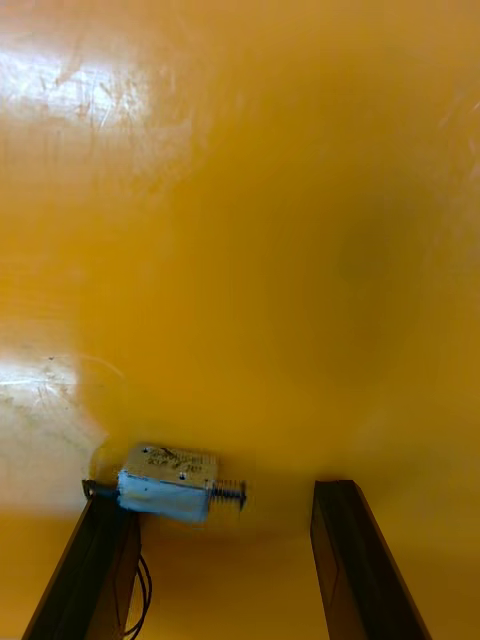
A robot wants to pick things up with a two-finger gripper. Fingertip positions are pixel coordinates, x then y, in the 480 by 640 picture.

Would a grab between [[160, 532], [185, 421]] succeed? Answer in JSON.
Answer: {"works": true}

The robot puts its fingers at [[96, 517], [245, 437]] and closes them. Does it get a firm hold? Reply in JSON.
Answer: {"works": false, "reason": "slips"}

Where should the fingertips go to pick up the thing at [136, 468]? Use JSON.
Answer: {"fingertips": [[166, 532], [174, 420]]}

